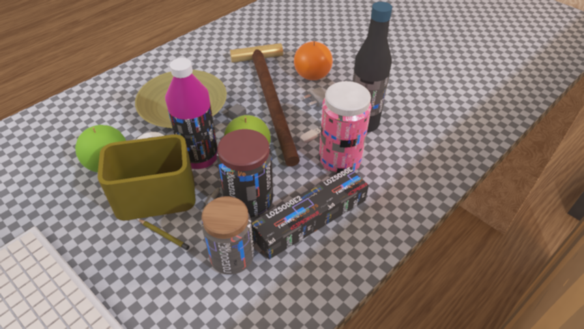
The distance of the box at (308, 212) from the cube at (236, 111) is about 0.269m.
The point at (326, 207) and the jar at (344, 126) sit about 0.123m from each other.
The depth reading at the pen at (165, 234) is 0.678m.
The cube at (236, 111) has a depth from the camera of 0.838m.
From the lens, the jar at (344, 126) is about 0.683m away.
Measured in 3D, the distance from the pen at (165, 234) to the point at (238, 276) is 0.129m.
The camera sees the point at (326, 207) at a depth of 0.672m.
